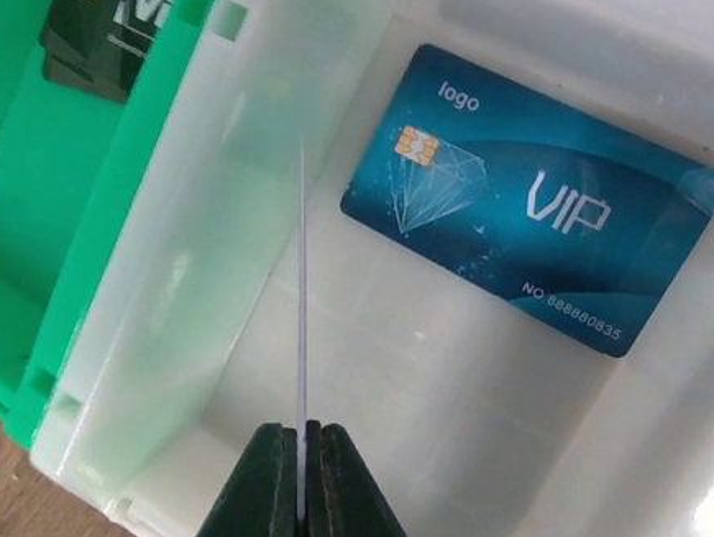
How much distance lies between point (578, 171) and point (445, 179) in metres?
0.03

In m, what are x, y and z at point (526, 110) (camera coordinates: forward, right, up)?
(0.175, 0.045, 0.043)

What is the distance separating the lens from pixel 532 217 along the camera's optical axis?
0.584ft

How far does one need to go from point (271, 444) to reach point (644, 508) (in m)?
0.07

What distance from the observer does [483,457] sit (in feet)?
0.63

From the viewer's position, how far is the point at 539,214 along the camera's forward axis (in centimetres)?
17.7

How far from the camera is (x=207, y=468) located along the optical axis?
0.20m

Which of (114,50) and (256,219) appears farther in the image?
(114,50)

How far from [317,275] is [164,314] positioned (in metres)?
0.06

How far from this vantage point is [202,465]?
0.20m

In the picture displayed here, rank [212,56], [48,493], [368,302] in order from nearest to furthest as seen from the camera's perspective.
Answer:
[212,56]
[368,302]
[48,493]

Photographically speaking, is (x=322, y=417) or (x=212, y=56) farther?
(x=322, y=417)

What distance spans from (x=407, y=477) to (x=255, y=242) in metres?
0.09

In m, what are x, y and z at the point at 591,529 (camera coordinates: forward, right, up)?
(0.140, 0.048, -0.054)

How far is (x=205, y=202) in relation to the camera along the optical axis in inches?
5.28

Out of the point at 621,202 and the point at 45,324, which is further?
the point at 621,202

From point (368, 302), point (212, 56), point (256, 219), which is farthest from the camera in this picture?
point (368, 302)

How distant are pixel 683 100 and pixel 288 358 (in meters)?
0.13

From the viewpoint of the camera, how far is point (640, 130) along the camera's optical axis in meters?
0.17

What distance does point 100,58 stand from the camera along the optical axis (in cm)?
20.9

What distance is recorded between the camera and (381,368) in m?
0.20

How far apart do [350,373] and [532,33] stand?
0.11 metres

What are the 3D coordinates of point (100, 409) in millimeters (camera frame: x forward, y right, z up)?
(139, -57, -31)
